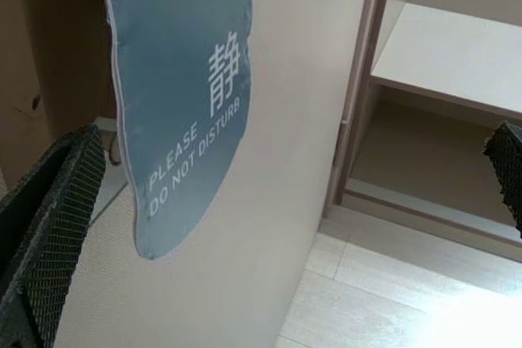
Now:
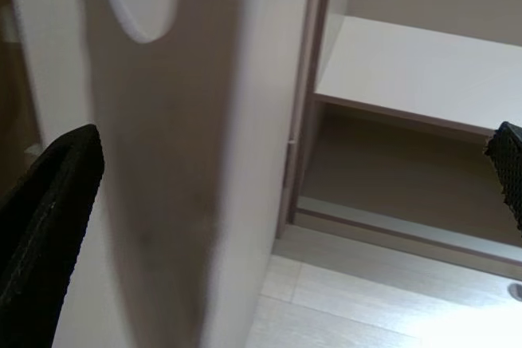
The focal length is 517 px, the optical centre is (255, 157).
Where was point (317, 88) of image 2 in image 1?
[373, 70]
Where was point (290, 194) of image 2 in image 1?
[339, 174]
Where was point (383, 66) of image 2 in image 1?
[440, 53]
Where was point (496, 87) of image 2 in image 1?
out of view
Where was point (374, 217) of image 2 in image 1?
[420, 203]
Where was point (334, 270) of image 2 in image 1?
[377, 251]
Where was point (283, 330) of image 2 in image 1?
[323, 304]
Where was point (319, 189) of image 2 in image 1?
[368, 172]
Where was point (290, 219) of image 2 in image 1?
[337, 200]
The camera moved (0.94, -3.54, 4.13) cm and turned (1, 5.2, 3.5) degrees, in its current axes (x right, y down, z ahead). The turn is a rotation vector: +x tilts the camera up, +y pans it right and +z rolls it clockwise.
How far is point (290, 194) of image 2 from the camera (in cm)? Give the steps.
Match in image 1: (339, 174)
Lens distortion: small
Without the rotation = (339, 174) rotated by (-1, -5.2, -3.5) degrees = (293, 179)
Shift in y = 179 - 194 = -15 px
Pixels from centre = 179 - 157 = 22 px
Depth = (focal length · move down - pixels from centre · move ahead) / shift = (517 · (-3.54) - 22 · 4.13) / (-15) = (-1830.18 - 90.86) / (-15) = -1921.04 / (-15) = 128.1 cm
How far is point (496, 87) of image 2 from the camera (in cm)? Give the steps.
Match in image 1: out of view, so can't triangulate
Estimated depth ≈ 128.1 cm
